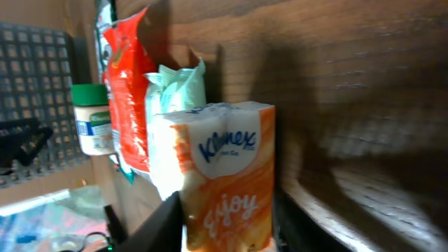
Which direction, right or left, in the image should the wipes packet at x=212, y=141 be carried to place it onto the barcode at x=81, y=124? left
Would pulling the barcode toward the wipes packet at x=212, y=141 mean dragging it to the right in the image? yes
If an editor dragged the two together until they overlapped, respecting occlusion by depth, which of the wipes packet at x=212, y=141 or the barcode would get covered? the barcode
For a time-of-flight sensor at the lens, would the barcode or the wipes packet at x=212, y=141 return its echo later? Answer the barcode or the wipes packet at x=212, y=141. the barcode
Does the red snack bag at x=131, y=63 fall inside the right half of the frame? no
